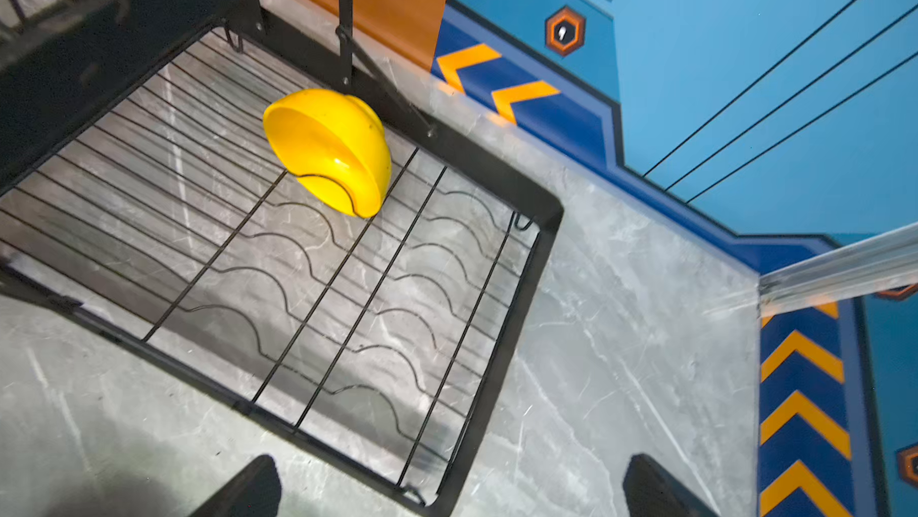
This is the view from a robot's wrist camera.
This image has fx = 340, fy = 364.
1. Is the dish rack at pixel (346, 326) right or left of the gripper's fingertips from this viewpoint?
left
2. Which horizontal way, in image terms, does the yellow bowl at pixel (333, 162) need to be moved to align with the gripper?
right
3. To reach the yellow bowl at pixel (333, 162), which vertical direction in the picture must the dish rack at pixel (346, 326) travel?
up
